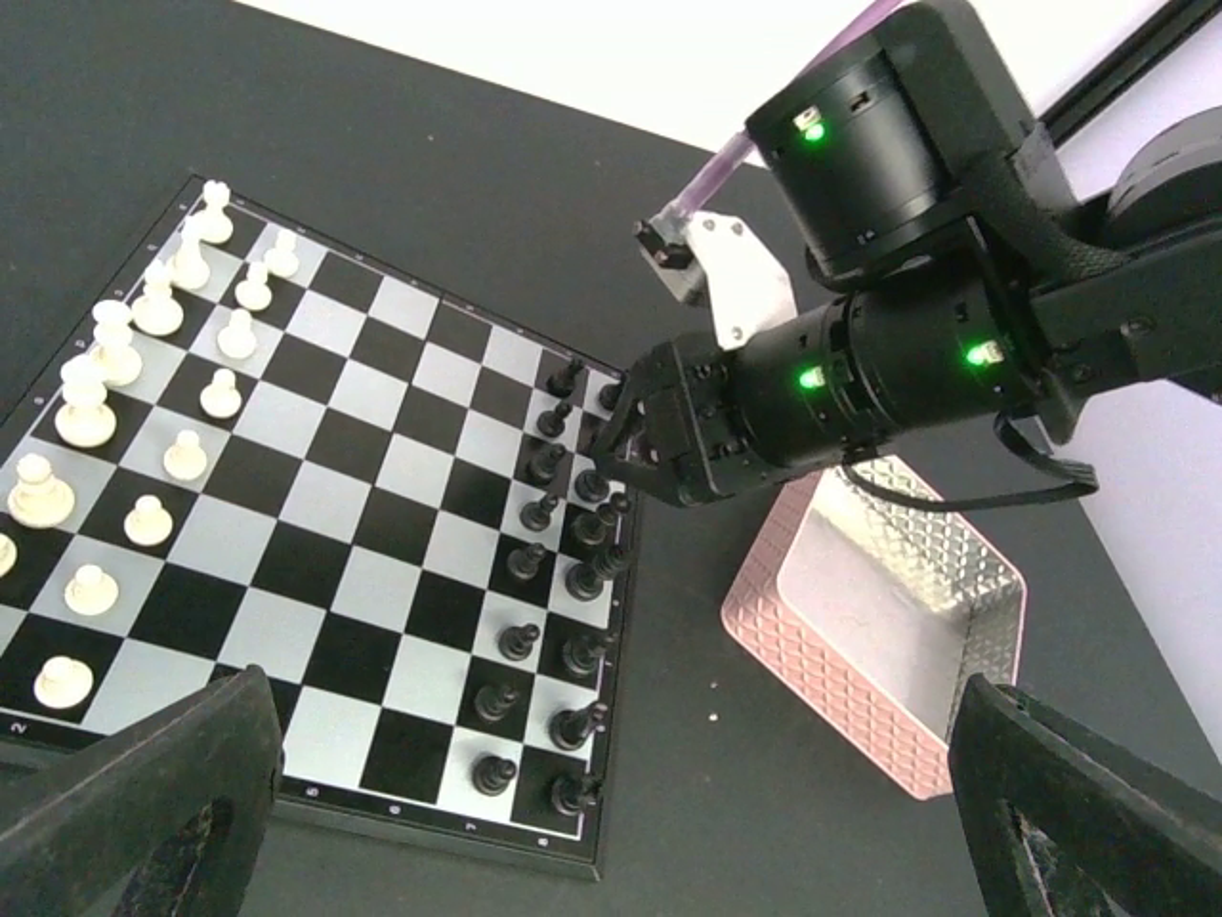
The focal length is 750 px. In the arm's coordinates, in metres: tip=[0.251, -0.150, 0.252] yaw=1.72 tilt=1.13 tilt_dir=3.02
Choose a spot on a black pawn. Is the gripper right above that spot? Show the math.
Black pawn: at (569, 726)
Going straight down, the gripper lands at: (290, 884)
Gap right in the image ≈ 0.096 m
Gap up in the image ≈ 0.064 m
Image right, in the arm's axes = (cos(yaw), sin(yaw)) = (cos(1.72), sin(1.72)) = (-0.149, 0.989)
Image up, in the arm's axes = (-sin(yaw), cos(yaw)) = (-0.989, -0.149)
Move = gap right * image right + gap up * image up = 0.096 * (-0.149, 0.989) + 0.064 * (-0.989, -0.149) = (-0.078, 0.085) m
Goal = tip + move = (0.251, -0.150) + (-0.078, 0.085) = (0.173, -0.065) m
Distance to move = sqrt((-0.078)^2 + 0.085^2) = 0.115 m
Lined up (within 0.02 m)? 0.115 >= 0.02, so no
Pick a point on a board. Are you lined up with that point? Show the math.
Board: at (340, 543)
Going straight down, the gripper lands at: (290, 884)
Gap right in the image ≈ -0.014 m, after correcting for the viewing angle (in raw pixels, the point is right of the landing spot)
Gap up in the image ≈ 0.129 m
Image right, in the arm's axes = (cos(yaw), sin(yaw)) = (cos(1.72), sin(1.72)) = (-0.149, 0.989)
Image up, in the arm's axes = (-sin(yaw), cos(yaw)) = (-0.989, -0.149)
Move = gap right * image right + gap up * image up = -0.014 * (-0.149, 0.989) + 0.129 * (-0.989, -0.149) = (-0.125, -0.033) m
Goal = tip + move = (0.251, -0.150) + (-0.125, -0.033) = (0.126, -0.183) m
Distance to move = sqrt((-0.125)^2 + (-0.033)^2) = 0.129 m
Lined up (within 0.02 m)? 0.129 >= 0.02, so no
